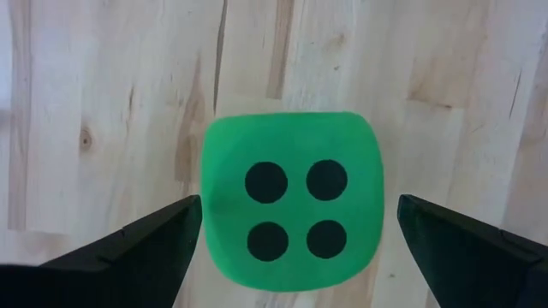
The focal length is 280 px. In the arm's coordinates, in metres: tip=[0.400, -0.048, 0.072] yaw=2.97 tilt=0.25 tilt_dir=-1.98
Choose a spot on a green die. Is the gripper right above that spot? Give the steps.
Green die: at (289, 208)
Going straight down, the gripper lands at: (302, 204)
Offset right in the picture ≈ -0.006 m
Offset up in the picture ≈ -0.001 m
Picture right, in the arm's axes = (cos(yaw), sin(yaw)) = (cos(2.97), sin(2.97)) = (-0.985, 0.171)
Picture up, in the arm's axes = (-sin(yaw), cos(yaw)) = (-0.171, -0.985)
Move = offset right · picture right + offset up · picture up = -0.006 · (-0.985, 0.171) + (-0.001) · (-0.171, -0.985) = (0.006, 0.000) m
New position = tip + move = (0.400, -0.048) + (0.006, 0.000) = (0.406, -0.048) m
Distance to move = √(0.006² + 0.000²) = 0.006 m
Lined up (within 0.02 m)? 0.006 < 0.02, so yes
